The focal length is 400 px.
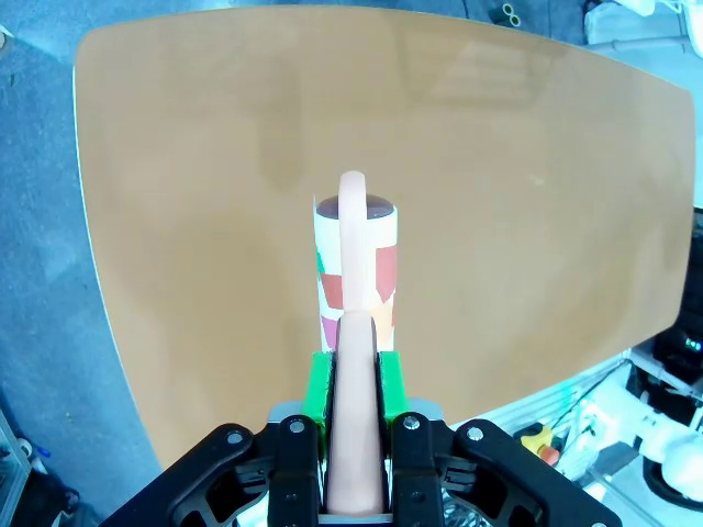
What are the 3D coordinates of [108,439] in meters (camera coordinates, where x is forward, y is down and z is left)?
(1.165, 0.616, 0.877)

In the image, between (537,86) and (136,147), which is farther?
(537,86)

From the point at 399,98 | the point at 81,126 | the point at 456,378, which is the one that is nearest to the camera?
the point at 81,126

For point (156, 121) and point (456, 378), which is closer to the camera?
point (156, 121)

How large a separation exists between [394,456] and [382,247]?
97 millimetres

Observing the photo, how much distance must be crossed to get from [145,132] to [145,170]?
4.0 cm

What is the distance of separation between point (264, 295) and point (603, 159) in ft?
1.890

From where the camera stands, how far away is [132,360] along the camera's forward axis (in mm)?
411

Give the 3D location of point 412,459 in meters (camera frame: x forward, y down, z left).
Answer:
(0.086, 0.045, -0.015)

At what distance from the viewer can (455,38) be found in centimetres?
42.8

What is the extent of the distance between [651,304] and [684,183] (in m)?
0.295

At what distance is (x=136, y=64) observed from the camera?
0.333 m

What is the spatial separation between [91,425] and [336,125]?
135.5 cm

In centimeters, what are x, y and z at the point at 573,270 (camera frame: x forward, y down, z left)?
(59.1, 0.2, -37.1)

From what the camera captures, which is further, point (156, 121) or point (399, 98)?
point (399, 98)

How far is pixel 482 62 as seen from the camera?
0.447 m

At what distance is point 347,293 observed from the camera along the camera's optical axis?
159mm

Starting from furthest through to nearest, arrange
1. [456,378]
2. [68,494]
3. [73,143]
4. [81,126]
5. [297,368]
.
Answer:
[68,494] → [73,143] → [456,378] → [297,368] → [81,126]

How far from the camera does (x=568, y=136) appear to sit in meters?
0.520

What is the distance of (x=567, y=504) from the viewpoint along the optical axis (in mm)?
68

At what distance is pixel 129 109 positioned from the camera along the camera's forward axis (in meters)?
0.344

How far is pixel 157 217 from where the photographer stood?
38.3 centimetres
